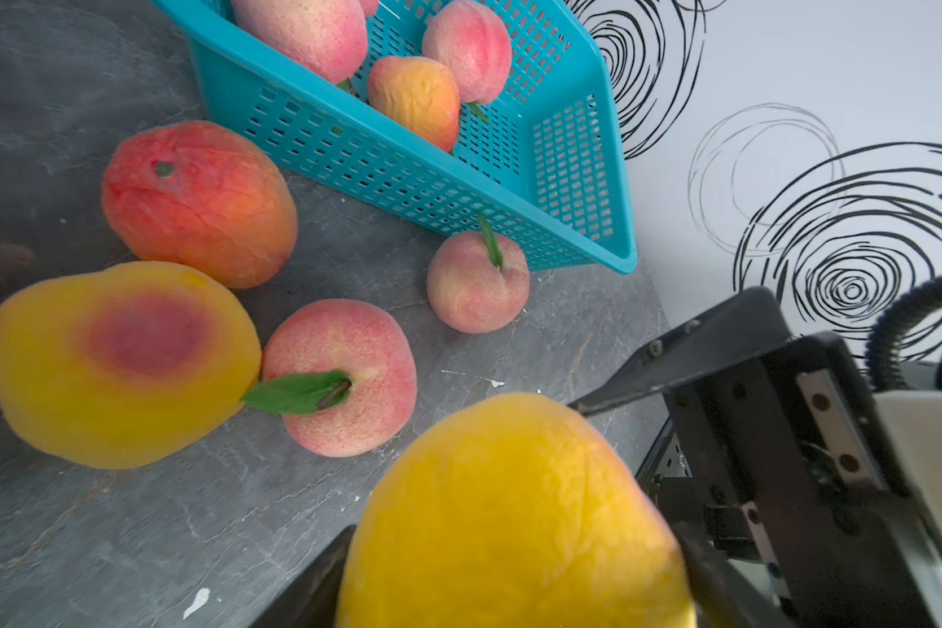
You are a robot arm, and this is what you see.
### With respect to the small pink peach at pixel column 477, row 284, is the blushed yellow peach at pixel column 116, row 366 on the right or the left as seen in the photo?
left

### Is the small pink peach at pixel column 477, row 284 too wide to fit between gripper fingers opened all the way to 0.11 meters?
no

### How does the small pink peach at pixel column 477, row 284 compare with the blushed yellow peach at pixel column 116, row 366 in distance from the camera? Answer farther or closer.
farther

